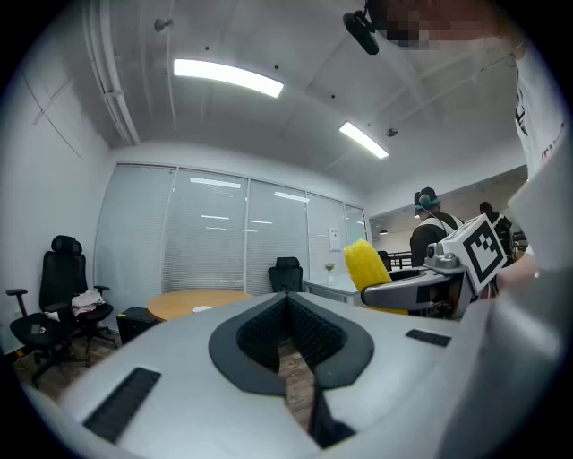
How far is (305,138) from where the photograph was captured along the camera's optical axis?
8.591ft

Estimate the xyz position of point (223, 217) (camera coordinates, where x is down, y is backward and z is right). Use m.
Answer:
(-0.138, -1.731, -0.854)

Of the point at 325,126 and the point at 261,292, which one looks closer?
the point at 261,292

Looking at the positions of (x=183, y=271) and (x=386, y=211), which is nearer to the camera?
(x=183, y=271)

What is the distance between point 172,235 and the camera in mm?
1389

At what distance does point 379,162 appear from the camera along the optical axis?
308.7cm

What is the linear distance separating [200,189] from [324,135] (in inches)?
103.29

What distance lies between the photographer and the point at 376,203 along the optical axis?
10.706 feet

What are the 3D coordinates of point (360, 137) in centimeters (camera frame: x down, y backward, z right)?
(-135.7, -166.8, 111.4)

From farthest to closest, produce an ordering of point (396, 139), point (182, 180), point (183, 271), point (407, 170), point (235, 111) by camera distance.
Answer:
1. point (407, 170)
2. point (396, 139)
3. point (235, 111)
4. point (182, 180)
5. point (183, 271)

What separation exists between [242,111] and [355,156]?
2792 mm

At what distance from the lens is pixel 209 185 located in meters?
1.721

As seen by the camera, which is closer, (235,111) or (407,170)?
(235,111)

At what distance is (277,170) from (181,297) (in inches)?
89.62

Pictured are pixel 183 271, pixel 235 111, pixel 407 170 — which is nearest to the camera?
pixel 183 271

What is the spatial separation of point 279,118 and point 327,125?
0.957m

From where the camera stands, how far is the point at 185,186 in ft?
5.111

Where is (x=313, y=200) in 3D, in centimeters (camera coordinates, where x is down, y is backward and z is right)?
(-52.2, -253.0, 52.4)

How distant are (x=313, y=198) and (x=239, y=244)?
1.603m

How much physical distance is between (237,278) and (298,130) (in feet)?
9.594

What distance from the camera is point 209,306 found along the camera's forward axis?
913 mm

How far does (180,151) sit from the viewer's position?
1.577m

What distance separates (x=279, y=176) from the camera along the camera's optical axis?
2298mm
